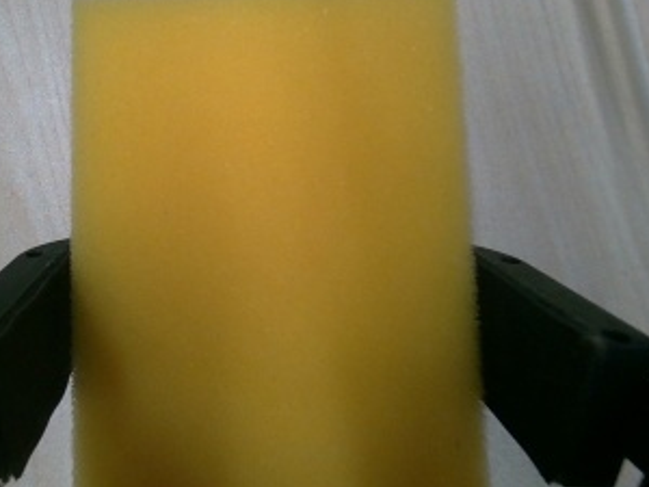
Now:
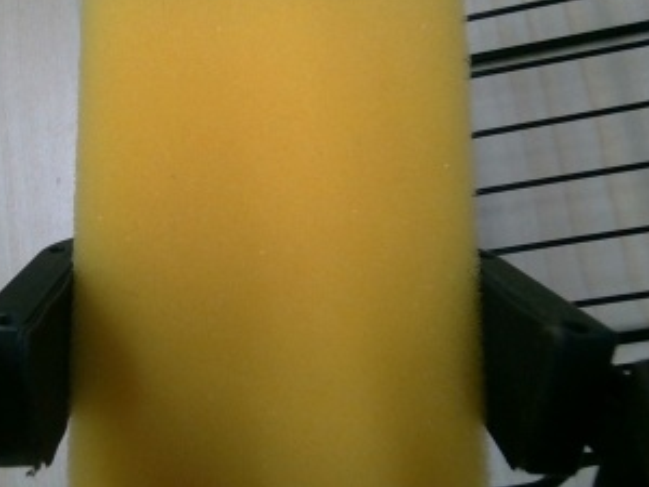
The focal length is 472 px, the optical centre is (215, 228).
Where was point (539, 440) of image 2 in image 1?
on the gripper
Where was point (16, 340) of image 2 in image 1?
on the gripper
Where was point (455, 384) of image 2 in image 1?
moved
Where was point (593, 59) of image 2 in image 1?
out of view
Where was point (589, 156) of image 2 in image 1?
out of view
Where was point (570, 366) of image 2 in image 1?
on the gripper
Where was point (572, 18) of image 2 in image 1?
out of view
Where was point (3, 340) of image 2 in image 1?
on the gripper
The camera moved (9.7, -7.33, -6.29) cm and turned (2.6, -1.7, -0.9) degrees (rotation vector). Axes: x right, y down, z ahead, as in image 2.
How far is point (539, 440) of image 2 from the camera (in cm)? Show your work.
Same point in image 1: it moves with the camera, so can't triangulate
Depth ≈ 6.9 cm
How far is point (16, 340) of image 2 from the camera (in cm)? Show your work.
Same point in image 1: it moves with the camera, so can't triangulate
Depth ≈ 6.5 cm
